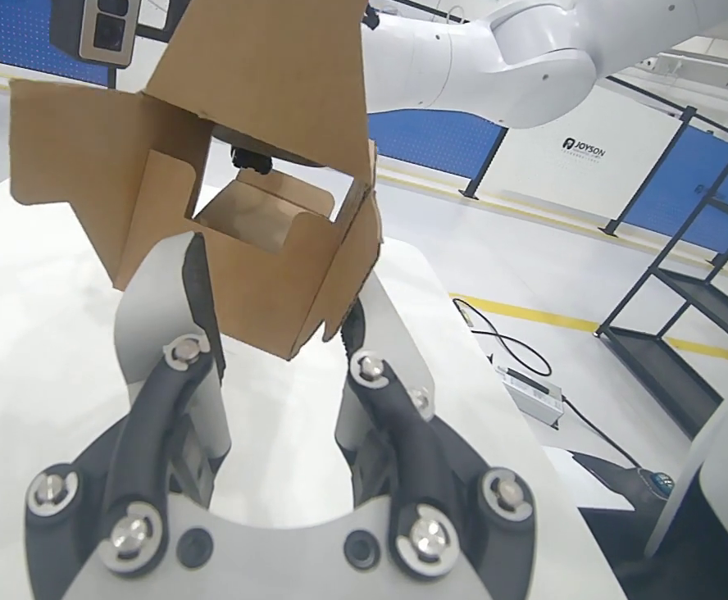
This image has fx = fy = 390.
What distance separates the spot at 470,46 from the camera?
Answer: Approximately 37.8 cm.
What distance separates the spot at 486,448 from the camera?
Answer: Approximately 37.1 cm.
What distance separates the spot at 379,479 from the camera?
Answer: Approximately 7.8 cm.
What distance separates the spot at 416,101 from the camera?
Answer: Approximately 39.0 cm.
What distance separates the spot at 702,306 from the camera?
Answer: Approximately 175.1 cm.
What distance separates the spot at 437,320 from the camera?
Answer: Approximately 52.7 cm.
